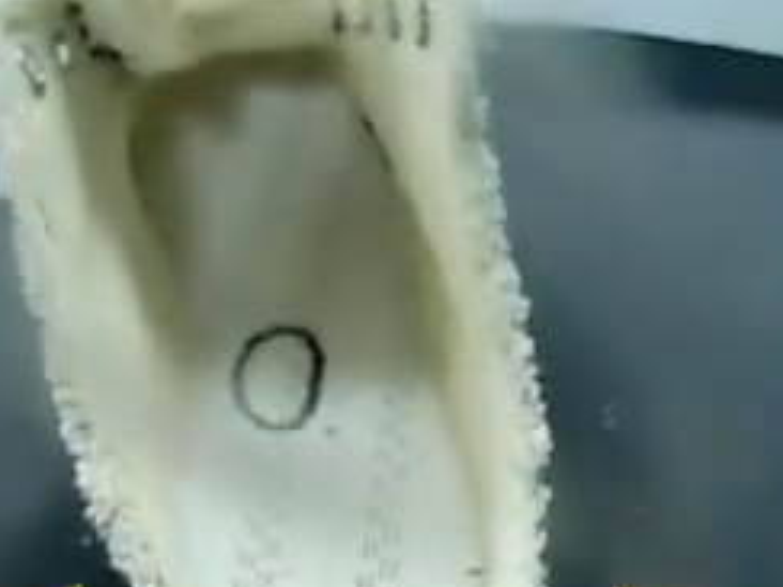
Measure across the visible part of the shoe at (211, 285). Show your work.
Actual span: about 7.9 cm
Opposite edges: (41, 334), (502, 204)
Span in the image = sqrt((502 - 41)^2 + (334 - 204)^2) = 479 px
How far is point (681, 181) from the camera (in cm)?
24.0
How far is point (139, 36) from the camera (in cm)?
13.5
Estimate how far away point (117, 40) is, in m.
0.133
